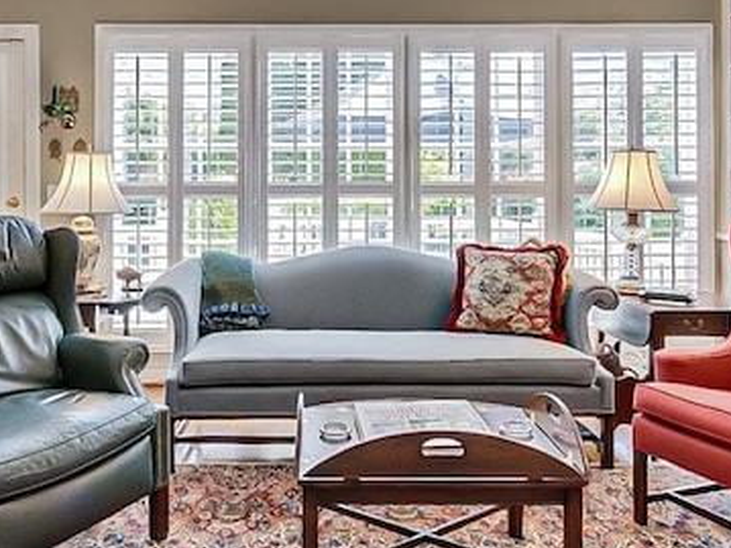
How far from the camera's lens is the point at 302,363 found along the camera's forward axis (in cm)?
294

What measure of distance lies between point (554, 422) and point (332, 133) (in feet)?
8.29

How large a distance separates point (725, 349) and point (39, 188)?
3.74 m

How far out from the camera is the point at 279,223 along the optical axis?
4.23 metres

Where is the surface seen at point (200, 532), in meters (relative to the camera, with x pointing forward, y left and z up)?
(2.38, 0.57, -0.89)

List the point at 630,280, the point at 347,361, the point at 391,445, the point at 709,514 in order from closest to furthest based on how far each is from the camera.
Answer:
the point at 391,445, the point at 709,514, the point at 347,361, the point at 630,280

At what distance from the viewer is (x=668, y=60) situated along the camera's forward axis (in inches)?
169

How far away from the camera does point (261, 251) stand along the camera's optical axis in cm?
424

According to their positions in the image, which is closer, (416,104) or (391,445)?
(391,445)

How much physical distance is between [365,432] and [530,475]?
1.53 feet

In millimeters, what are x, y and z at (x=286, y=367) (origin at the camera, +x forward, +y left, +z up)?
(2931, 335, -395)

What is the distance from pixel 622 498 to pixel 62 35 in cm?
390

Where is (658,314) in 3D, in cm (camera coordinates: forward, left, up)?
(310, -129, -18)

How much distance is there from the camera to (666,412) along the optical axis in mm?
2312

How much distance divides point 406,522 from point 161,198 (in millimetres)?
2649

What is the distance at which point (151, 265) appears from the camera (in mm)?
4235

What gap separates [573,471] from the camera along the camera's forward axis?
5.75 ft

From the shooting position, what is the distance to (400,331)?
358 cm

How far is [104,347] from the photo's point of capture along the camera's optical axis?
242 cm

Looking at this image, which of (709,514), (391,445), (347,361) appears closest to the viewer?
(391,445)

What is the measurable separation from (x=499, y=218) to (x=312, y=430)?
2567 millimetres

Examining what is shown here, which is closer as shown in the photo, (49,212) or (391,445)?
(391,445)

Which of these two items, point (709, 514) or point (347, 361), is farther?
point (347, 361)
